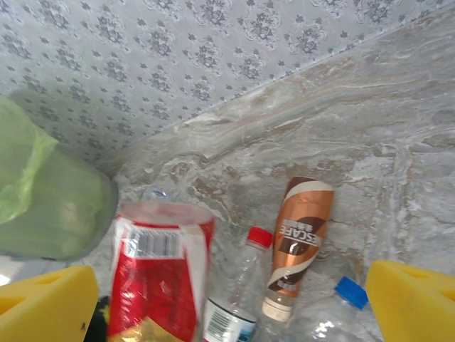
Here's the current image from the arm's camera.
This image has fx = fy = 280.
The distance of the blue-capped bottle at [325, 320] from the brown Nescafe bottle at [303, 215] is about 11.7 centimetres.
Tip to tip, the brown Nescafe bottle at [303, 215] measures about 16.4 centimetres.
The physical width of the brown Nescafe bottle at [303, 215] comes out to 4.9 centimetres.
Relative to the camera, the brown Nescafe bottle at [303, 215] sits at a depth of 31.4 centimetres.
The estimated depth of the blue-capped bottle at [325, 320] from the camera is 30.3 centimetres.
